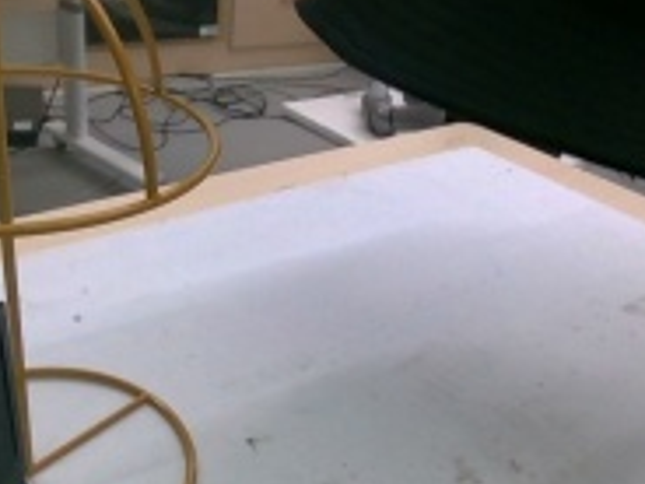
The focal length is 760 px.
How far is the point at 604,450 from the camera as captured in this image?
0.43 meters

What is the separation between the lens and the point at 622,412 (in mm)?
470

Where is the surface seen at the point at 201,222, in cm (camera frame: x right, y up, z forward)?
(-9.9, 1.5, 62.5)

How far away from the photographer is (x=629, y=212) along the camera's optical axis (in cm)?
75.0

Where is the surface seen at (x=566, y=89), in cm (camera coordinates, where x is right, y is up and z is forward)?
(8.3, 5.2, 26.7)

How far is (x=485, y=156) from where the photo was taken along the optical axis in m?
0.84

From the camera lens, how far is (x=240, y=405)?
0.43 metres

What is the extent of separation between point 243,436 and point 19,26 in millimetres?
1889

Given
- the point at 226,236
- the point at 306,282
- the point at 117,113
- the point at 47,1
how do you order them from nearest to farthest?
the point at 306,282
the point at 226,236
the point at 47,1
the point at 117,113

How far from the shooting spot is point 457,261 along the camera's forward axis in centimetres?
61.6

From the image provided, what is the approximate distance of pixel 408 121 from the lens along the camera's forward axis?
2.64 metres

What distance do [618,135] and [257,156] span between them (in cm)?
214.7

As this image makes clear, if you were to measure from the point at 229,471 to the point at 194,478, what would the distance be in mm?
19

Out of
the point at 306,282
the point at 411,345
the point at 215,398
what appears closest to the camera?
the point at 215,398

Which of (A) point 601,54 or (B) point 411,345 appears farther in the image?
(B) point 411,345

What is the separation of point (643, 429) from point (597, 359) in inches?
2.71

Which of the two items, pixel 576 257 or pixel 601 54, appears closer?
pixel 601 54

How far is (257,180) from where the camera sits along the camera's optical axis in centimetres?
72.4

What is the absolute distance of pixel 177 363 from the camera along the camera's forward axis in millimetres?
459

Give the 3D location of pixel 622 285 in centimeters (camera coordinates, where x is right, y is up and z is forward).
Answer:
(24.0, -3.6, 61.3)

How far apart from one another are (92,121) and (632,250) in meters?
2.07

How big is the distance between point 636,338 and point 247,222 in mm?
312

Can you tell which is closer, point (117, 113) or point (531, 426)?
point (531, 426)
